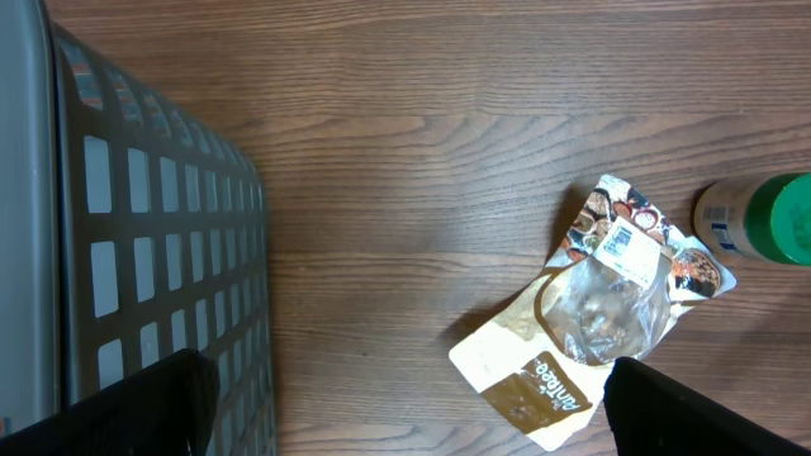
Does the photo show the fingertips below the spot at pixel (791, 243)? Yes.
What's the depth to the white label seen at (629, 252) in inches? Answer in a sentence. The distance from the camera to the white label seen at (629, 252) is 13 in.
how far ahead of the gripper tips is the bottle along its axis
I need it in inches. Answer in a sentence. The approach-axis offset between the TCP and the bottle is 8 in.
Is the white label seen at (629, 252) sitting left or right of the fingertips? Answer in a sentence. To bring the tool in line with the white label seen at (629, 252), nudge it right.
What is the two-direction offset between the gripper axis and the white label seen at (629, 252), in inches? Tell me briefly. You'd move 7 in to the right and 3 in down.
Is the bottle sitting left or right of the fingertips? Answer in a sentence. With the gripper as reference, the bottle sits to the right.
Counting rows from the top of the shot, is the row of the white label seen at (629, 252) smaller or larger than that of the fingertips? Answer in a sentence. The row number is smaller for the white label seen at (629, 252).
